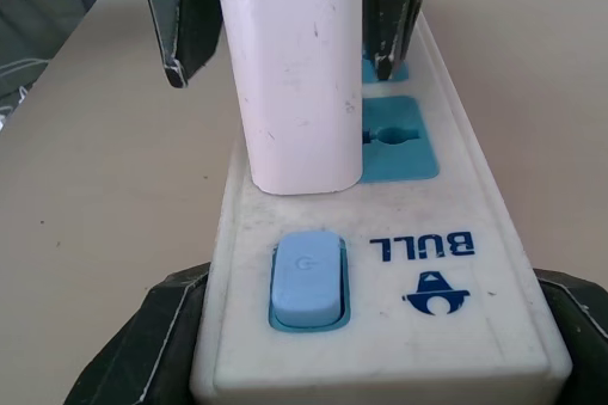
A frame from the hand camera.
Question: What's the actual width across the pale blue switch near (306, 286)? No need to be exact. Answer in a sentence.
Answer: The true width of the pale blue switch near (306, 286) is 1cm.

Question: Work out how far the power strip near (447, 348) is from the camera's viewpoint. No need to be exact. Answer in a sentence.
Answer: Seen from the camera, the power strip near (447, 348) lies at a depth of 7cm.

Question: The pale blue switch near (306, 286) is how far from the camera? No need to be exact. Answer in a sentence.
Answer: From the lens, the pale blue switch near (306, 286) is about 7cm away.

